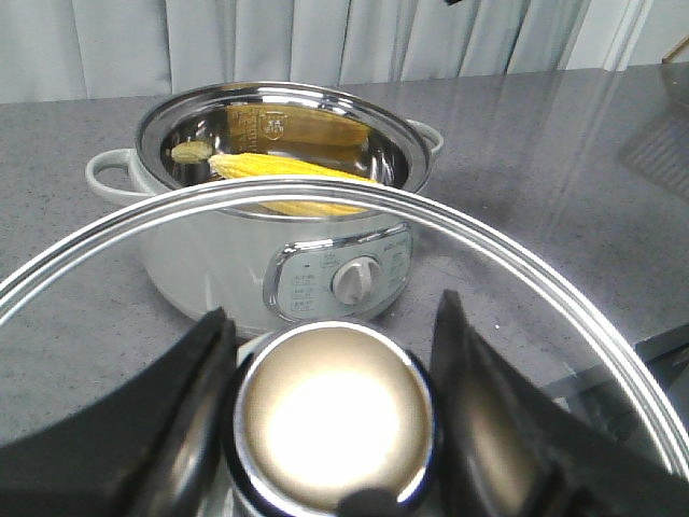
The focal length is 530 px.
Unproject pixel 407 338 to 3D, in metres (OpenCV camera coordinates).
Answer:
(0.053, 0.089, 0.451)

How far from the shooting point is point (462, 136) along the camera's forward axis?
81.1cm

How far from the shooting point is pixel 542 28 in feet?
3.506

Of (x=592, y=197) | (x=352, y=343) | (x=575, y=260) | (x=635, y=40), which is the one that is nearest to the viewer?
(x=352, y=343)

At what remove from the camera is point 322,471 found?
0.289ft

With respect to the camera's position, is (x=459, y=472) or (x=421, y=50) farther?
(x=421, y=50)

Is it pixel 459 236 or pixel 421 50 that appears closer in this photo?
pixel 459 236

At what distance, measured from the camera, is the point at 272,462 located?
0.291ft

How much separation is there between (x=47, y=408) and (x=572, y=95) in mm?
1002

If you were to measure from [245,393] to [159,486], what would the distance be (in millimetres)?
26

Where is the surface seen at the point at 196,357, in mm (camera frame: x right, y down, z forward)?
(-26, 21, 92)

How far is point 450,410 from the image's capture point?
0.101 m

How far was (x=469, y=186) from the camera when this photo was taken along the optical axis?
685 millimetres

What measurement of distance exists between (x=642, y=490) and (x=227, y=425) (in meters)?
0.065

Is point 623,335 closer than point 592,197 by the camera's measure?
Yes

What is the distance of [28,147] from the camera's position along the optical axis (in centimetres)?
63.3

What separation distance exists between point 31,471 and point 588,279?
0.569 m

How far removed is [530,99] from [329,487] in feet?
3.269

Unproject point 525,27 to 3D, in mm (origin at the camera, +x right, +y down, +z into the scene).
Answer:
(355, -407, 1046)

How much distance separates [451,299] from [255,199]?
98 mm

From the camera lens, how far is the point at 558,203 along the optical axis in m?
0.676

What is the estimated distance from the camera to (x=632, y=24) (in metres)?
1.153

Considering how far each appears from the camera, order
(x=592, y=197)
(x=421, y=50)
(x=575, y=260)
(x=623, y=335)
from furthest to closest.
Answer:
1. (x=421, y=50)
2. (x=592, y=197)
3. (x=575, y=260)
4. (x=623, y=335)
